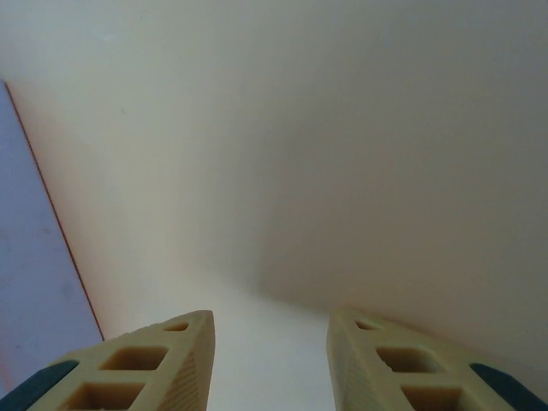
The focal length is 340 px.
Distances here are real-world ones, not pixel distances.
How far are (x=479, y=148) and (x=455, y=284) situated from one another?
30 millimetres

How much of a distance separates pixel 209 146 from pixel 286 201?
3.0 cm

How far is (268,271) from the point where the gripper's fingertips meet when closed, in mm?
15

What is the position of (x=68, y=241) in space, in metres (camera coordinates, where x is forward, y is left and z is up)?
(0.156, 0.094, -0.018)

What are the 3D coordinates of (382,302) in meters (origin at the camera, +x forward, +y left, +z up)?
(0.085, -0.028, -0.025)

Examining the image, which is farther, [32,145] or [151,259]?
[32,145]

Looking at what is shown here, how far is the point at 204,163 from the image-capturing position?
0.345 feet

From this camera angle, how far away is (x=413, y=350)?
7.1cm

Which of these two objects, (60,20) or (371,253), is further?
(60,20)

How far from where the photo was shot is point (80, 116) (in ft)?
0.435

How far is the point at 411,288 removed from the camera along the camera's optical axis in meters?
0.080

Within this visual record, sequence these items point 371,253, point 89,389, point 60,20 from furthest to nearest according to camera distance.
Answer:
point 60,20 > point 371,253 > point 89,389

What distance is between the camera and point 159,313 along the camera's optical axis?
0.132 meters

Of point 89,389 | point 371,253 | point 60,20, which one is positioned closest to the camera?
point 89,389

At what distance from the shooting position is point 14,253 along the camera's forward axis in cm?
13.7

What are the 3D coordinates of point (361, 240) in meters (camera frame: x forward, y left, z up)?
(0.084, -0.022, -0.009)

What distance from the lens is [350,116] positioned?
80 millimetres

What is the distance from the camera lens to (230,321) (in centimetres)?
11.3

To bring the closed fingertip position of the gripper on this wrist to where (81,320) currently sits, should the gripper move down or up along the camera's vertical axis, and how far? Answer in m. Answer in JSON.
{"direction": "down", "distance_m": 0.021}

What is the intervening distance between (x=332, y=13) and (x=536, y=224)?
0.062 m

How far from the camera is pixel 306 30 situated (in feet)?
0.265

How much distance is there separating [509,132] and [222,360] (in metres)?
0.109

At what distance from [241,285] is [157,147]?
5.4cm

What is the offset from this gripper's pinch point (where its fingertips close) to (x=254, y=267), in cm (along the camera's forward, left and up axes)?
(0.9, 0.6, 1.4)

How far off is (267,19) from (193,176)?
0.051m

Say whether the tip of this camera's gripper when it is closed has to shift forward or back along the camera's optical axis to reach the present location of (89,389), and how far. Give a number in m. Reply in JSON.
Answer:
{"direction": "back", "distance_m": 0.034}
